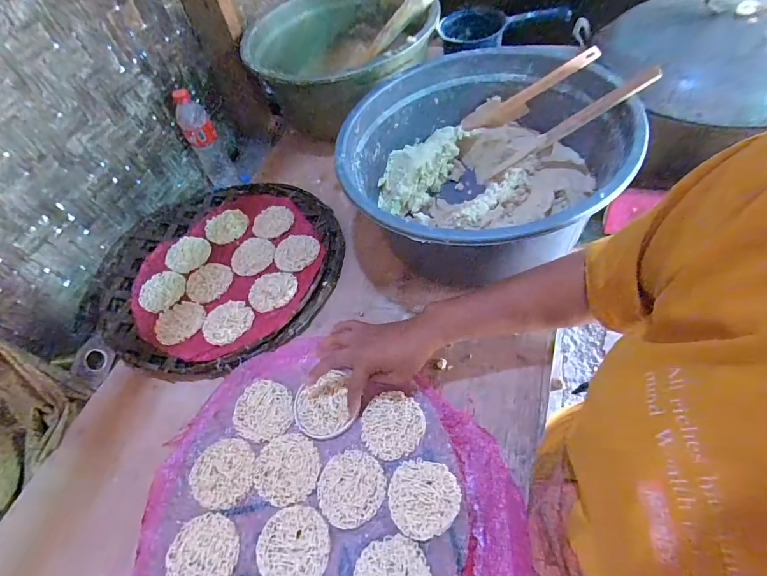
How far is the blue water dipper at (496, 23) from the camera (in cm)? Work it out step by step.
Edges: (436, 31), (573, 14)
Real size ≈ 28.5 cm
Apparent size = sqrt((573 - 436)^2 + (31 - 14)^2) = 138 px
Focal length ≈ 400 px
Depth = focal length * real size / apparent size = 400 * 28.5 / 138 = 82.6 cm
